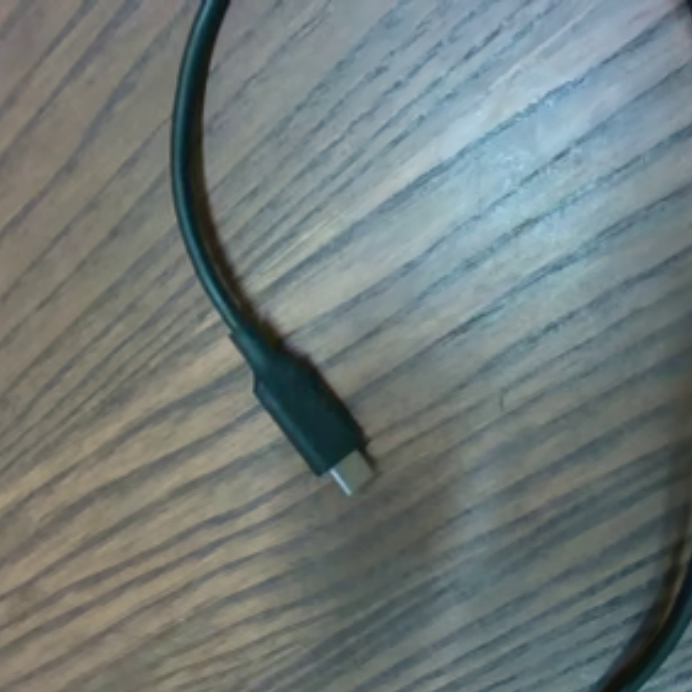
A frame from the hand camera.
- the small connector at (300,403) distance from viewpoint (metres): 0.17
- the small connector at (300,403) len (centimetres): 4
